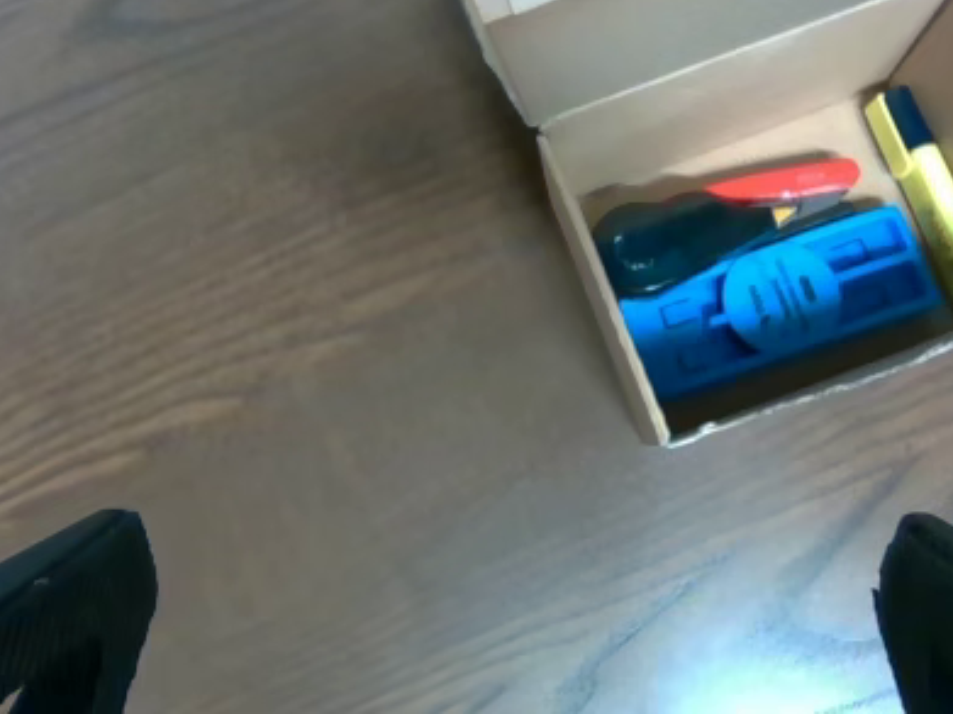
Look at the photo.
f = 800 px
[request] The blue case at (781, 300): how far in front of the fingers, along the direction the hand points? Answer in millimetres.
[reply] 256 millimetres
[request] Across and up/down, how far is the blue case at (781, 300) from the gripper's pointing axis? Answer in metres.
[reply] 0.127 metres to the right, then 0.100 metres down
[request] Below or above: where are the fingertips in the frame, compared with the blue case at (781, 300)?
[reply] below
